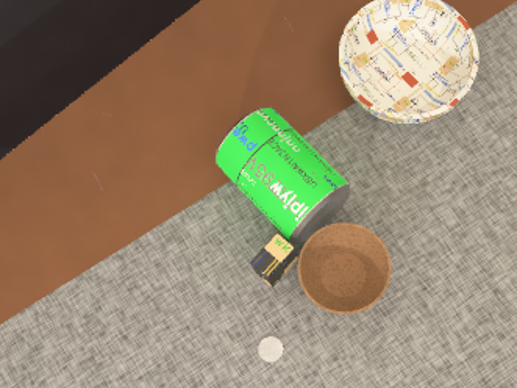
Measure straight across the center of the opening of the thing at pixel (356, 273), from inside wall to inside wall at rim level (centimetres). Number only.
8
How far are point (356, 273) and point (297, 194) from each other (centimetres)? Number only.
10
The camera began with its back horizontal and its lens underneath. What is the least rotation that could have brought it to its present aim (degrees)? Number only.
19
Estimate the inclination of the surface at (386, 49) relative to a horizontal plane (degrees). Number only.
1
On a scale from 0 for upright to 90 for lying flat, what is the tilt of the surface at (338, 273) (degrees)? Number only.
90
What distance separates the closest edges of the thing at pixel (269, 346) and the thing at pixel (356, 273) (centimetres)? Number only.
5
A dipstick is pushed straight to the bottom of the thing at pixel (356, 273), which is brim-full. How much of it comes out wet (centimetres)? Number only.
3
